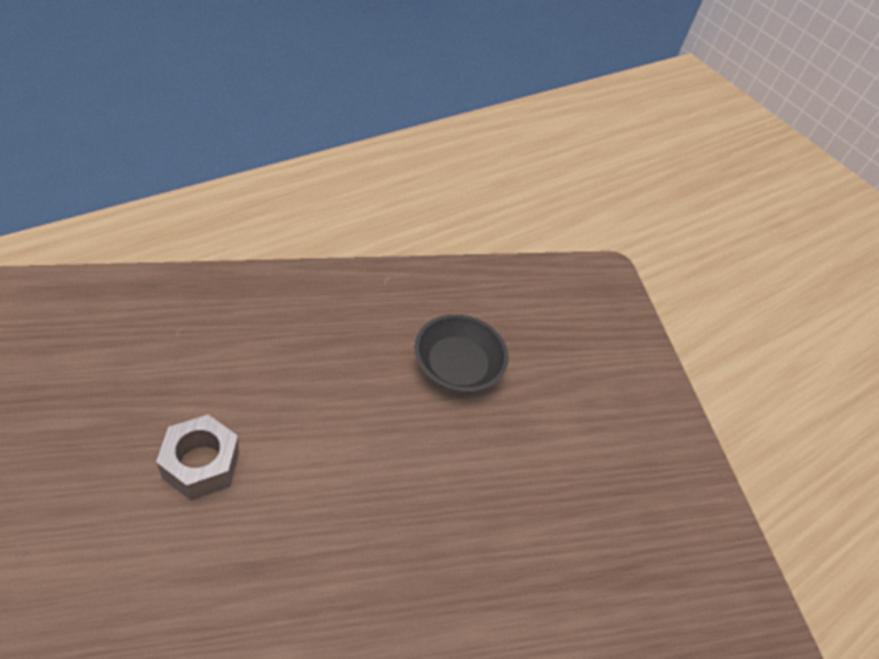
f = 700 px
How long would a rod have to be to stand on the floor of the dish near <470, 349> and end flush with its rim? Roughly 9 millimeters
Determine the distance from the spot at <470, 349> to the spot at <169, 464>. Roughly 173 millimeters
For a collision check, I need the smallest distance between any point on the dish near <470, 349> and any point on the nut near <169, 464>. Roughly 103 millimeters
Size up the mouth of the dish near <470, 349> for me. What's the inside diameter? Roughly 49 millimeters
